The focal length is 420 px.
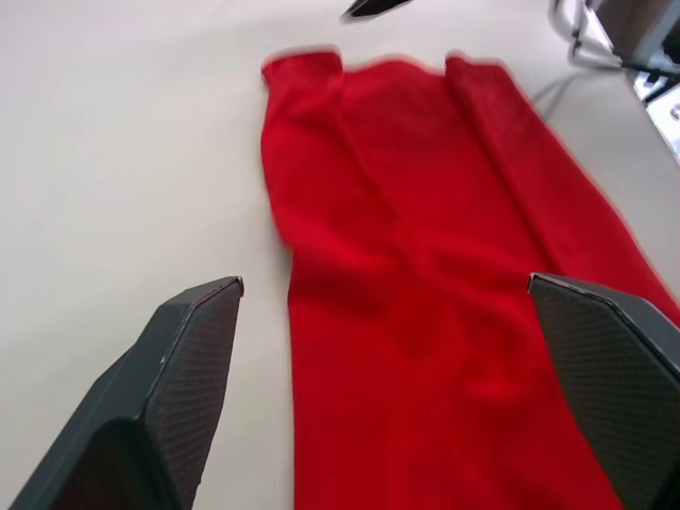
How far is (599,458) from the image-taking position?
0.073 metres

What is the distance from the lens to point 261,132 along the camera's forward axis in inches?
11.88

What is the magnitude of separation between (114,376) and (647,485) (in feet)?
0.271

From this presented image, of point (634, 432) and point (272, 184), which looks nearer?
point (634, 432)

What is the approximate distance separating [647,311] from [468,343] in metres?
0.127

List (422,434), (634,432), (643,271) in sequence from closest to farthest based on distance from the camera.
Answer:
1. (634,432)
2. (422,434)
3. (643,271)

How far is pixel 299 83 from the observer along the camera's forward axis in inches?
13.27

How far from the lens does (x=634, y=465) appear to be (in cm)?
6.5

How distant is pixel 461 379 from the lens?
18.1 centimetres

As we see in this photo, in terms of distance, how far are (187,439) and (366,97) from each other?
311mm

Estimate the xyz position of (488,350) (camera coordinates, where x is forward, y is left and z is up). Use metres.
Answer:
(0.191, -0.068, -0.044)

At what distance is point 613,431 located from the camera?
0.070m

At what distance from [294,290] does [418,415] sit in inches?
3.25

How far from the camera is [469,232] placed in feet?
0.801

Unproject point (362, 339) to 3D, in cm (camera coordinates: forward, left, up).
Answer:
(19.7, -1.1, -4.0)

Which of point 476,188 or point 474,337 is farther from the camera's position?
point 476,188

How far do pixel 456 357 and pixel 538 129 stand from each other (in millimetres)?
218

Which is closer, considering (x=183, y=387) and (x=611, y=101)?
(x=183, y=387)

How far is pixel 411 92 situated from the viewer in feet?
1.107

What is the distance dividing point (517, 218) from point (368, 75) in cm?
18.2

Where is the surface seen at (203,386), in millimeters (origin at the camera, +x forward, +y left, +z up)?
(74, 24, -23)

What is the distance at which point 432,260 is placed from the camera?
224 millimetres

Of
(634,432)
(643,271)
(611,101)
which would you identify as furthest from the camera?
(611,101)
